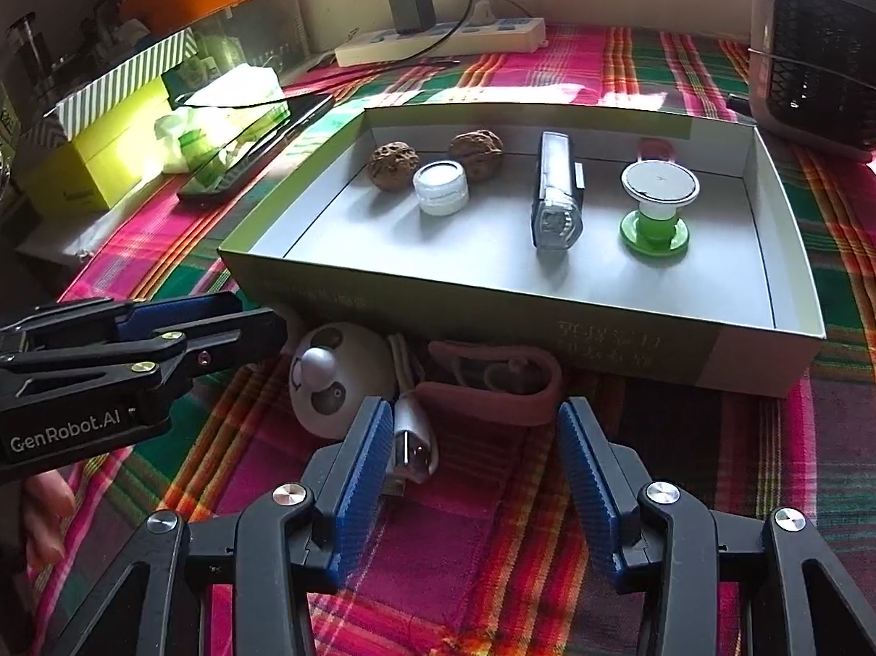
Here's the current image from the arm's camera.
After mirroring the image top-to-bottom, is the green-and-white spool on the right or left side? Right
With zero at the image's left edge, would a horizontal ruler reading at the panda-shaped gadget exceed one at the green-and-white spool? No
